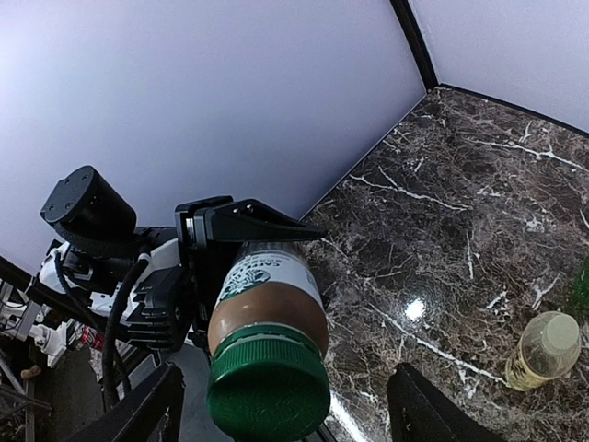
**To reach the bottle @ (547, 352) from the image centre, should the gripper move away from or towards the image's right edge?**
towards

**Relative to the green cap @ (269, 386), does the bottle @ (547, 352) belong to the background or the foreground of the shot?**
the background

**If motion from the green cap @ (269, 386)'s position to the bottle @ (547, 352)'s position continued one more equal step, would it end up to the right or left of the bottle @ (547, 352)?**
right

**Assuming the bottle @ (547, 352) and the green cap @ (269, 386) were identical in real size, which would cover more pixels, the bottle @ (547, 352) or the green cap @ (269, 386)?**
the green cap

